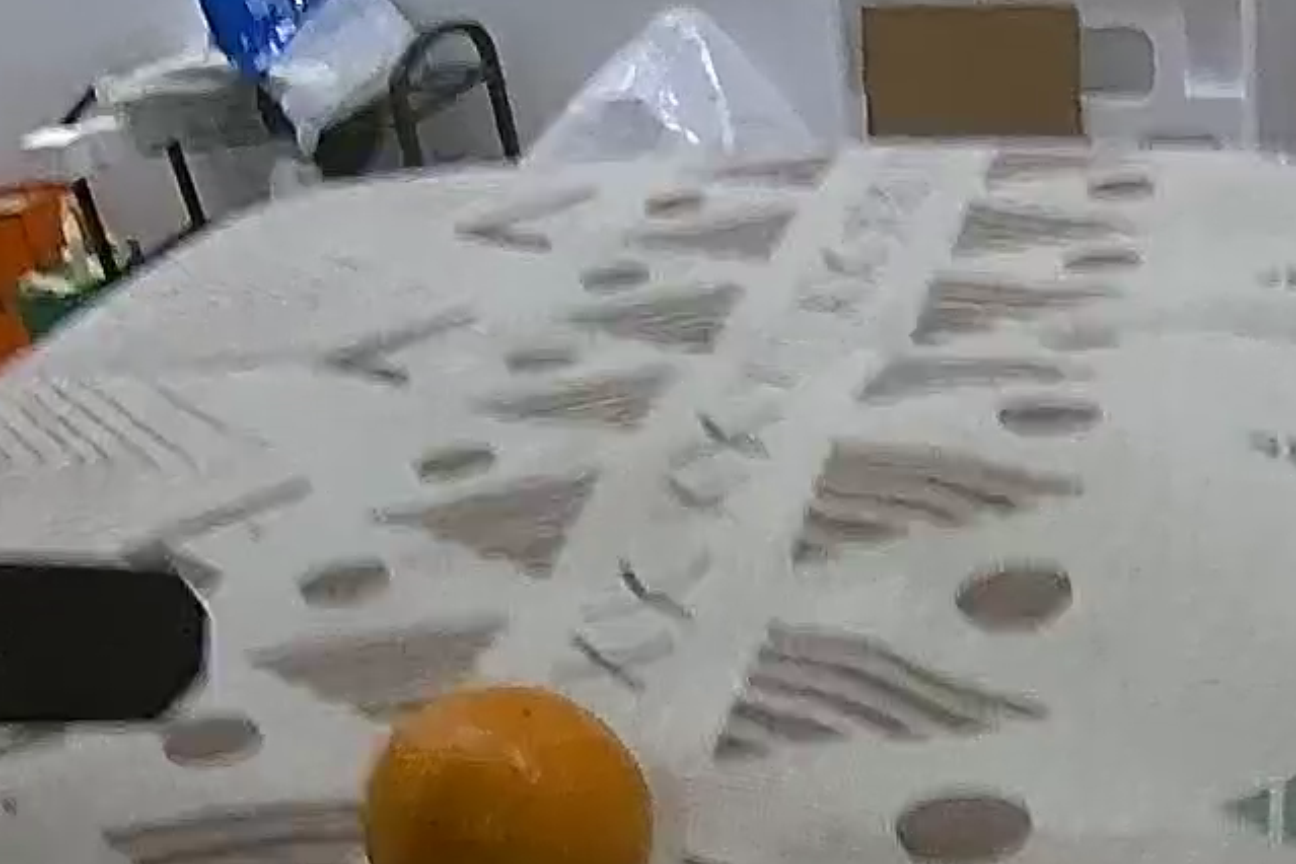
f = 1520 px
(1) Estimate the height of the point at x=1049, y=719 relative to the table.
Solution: 0.0 cm
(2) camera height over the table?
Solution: 14.9 cm
